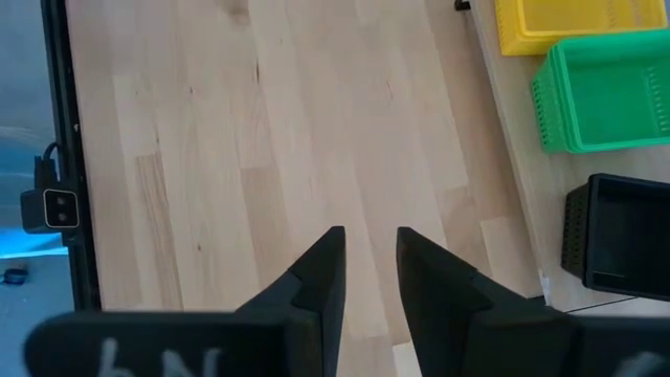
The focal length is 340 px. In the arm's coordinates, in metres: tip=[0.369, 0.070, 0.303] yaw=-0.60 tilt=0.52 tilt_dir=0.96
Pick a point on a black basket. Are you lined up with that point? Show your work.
Black basket: pixel (615, 256)
Where the gripper would land: (339, 243)
Offset right in the picture ≈ 0.321 m
Offset up in the picture ≈ -0.016 m
Picture right, in the arm's axes = (cos(yaw), sin(yaw)) = (cos(-0.60), sin(-0.60)) = (0.825, -0.565)
Picture up, in the arm's axes = (-sin(yaw), cos(yaw)) = (0.565, 0.825)
Move = offset right · picture right + offset up · picture up = 0.321 · (0.825, -0.565) + (-0.016) · (0.565, 0.825) = (0.256, -0.195) m
Target = tip + move = (0.369, 0.070) + (0.256, -0.195) = (0.625, -0.125) m
Distance to move = √(0.256² + (-0.195)²) = 0.322 m
Lined up (within 0.02 m)? 0.322 ≥ 0.02, so no
